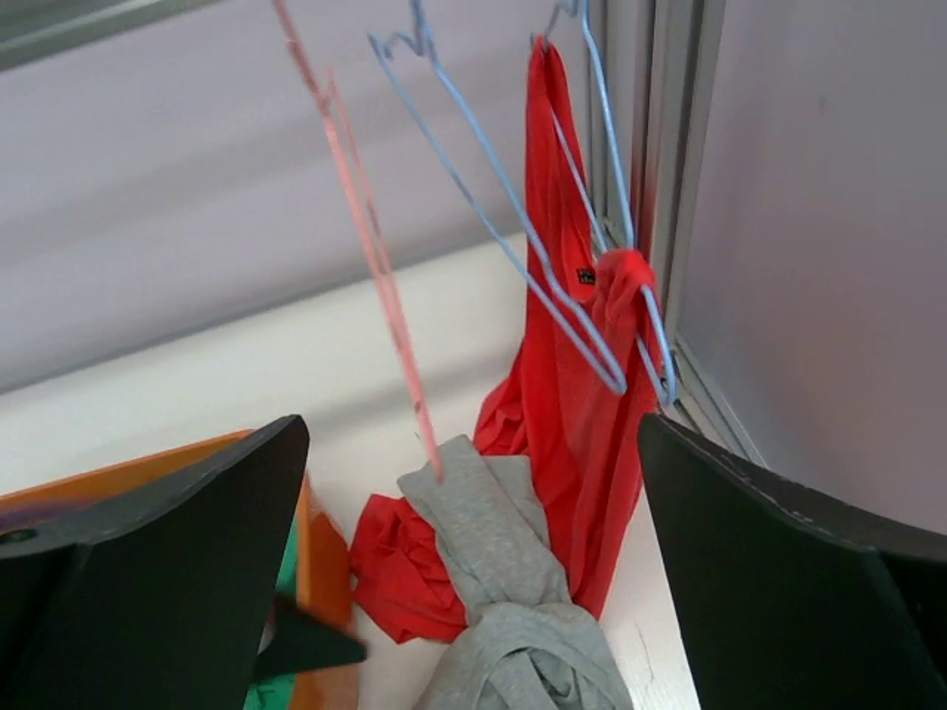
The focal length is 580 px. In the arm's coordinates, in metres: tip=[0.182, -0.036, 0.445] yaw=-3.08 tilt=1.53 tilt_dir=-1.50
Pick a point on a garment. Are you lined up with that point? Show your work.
Garment: pixel (530, 651)
Spot straight below the gripper: (561, 676)
Gap right in the picture: about -0.023 m
Gap up in the picture: about 0.018 m
Picture right, in the arm's axes = (cos(yaw), sin(yaw)) = (cos(-3.08), sin(-3.08)) = (-0.998, -0.062)
Picture up, in the arm's axes = (-sin(yaw), cos(yaw)) = (0.062, -0.998)
Move = gap right * picture right + gap up * picture up = -0.023 * (-0.998, -0.062) + 0.018 * (0.062, -0.998) = (0.024, -0.017) m
Target = tip + move = (0.182, -0.036) + (0.024, -0.017) = (0.206, -0.053) m
Length of the move = sqrt(0.024^2 + (-0.017)^2) = 0.029 m
Lined up (within 0.02 m)? 0.029 >= 0.02, so no
